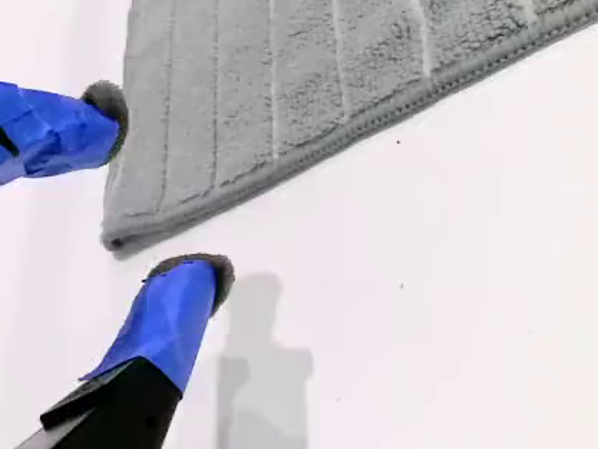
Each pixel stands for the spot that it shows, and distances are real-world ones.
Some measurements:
- What is the distance between the spot at pixel (303, 227) and the spot at pixel (481, 86), measured point to point?
- 5.2 cm
- Depth to the spot at pixel (433, 314), please.
- 13.1 cm
- The spot at pixel (17, 390) vs the spot at pixel (316, 369): is the first one farther from the camera?
- Yes
- From where the camera is, is the spot at pixel (309, 145) the more distant one compared to the spot at pixel (481, 86)?
- Yes
- closer to camera: the spot at pixel (539, 284) or the spot at pixel (303, 227)?
- The spot at pixel (539, 284)
